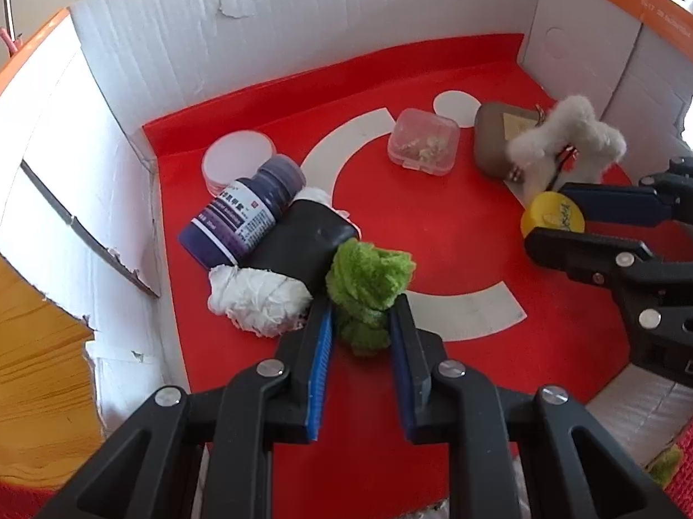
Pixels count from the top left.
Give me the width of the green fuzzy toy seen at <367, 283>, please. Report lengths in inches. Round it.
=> 1 inch
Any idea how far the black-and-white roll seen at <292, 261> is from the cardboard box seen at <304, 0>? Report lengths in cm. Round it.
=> 12 centimeters
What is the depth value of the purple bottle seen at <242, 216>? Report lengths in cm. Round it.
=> 12 centimeters
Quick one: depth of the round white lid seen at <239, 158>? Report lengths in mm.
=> 154 millimeters
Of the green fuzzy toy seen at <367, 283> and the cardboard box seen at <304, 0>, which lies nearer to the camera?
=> the green fuzzy toy
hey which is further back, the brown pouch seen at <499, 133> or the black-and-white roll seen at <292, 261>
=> the brown pouch
